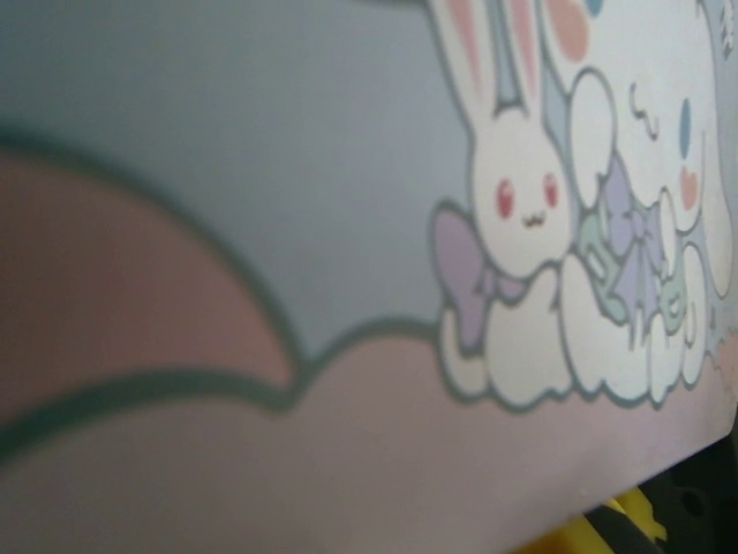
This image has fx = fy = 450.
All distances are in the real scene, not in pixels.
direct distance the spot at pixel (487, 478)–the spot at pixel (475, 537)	0.007 meters
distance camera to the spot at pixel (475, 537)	0.050 meters
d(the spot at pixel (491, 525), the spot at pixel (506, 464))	0.007 meters
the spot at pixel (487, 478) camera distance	0.051 meters
